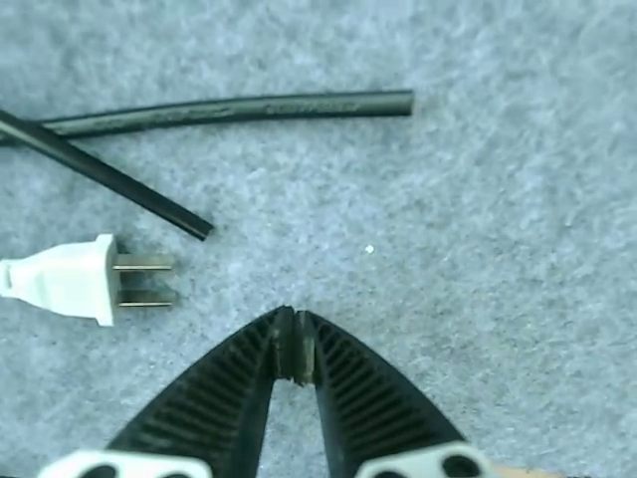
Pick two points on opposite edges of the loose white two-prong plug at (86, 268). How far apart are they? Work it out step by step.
Physical size ≈ 2.0 cm
Edges: (86, 242), (86, 317)
Size in the image = 317 - 242 = 75 px
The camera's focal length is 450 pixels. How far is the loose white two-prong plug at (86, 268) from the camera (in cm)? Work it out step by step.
Depth = focal length * physical size / size in the image = 450 * 2.0 / 75 = 12.0 cm
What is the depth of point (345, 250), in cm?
12.0
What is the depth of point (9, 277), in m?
0.112
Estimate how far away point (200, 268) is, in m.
0.125
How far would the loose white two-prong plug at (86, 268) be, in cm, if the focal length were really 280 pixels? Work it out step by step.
Depth = focal length * physical size / size in the image = 280 * 2.0 / 75 = 7.5 cm
